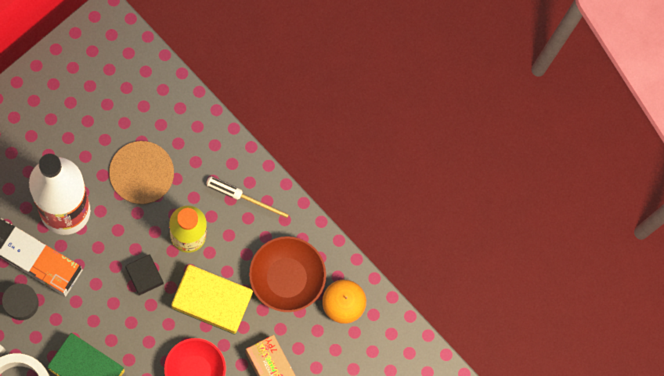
The bowl located at (x=287, y=274) has a depth from the camera of 274 cm.
In this image, the depth of the cap located at (x=20, y=301) is roughly 267 cm.
Along the camera's viewing axis, the bottle located at (x=59, y=194) is 253 cm out.
